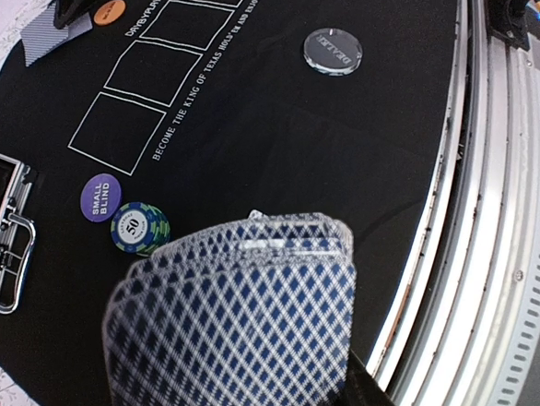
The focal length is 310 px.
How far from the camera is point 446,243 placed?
242 millimetres

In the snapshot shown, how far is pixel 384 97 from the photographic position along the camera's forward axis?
27.6 cm

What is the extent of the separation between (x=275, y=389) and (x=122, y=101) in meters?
0.316

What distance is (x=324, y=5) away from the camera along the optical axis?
0.314 metres

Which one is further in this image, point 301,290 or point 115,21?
point 115,21

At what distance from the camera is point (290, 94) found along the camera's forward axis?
0.281 metres

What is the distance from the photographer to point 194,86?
290 mm

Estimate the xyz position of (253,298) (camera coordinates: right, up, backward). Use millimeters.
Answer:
(-3, -19, -61)

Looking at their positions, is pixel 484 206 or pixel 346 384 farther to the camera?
pixel 484 206

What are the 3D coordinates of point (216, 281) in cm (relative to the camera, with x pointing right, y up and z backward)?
(-1.0, -1.5, -5.8)

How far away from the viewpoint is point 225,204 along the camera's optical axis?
0.843 feet

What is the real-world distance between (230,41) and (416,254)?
27.8 centimetres

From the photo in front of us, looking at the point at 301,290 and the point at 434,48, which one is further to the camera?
the point at 434,48

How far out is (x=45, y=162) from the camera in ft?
0.921

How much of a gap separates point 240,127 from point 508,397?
0.359 metres

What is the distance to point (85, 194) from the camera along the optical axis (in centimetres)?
26.5

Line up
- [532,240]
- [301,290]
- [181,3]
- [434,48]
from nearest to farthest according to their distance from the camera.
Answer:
[301,290], [532,240], [434,48], [181,3]

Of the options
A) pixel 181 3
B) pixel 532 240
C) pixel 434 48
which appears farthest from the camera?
pixel 181 3

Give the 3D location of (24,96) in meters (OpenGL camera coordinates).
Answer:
(-0.325, 0.141, -0.311)

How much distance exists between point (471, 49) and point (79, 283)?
500mm

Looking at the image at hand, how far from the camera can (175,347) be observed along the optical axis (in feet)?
0.179

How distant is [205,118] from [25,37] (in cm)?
32.5

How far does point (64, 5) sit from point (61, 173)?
219 mm
